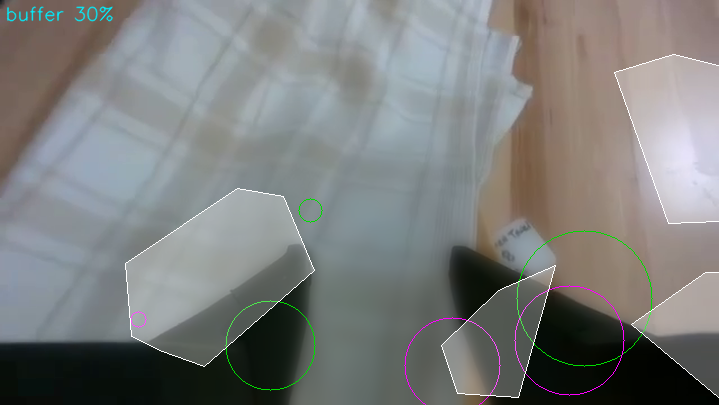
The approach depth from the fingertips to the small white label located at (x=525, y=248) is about one hundred twelve millimetres.
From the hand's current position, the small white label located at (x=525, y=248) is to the right.
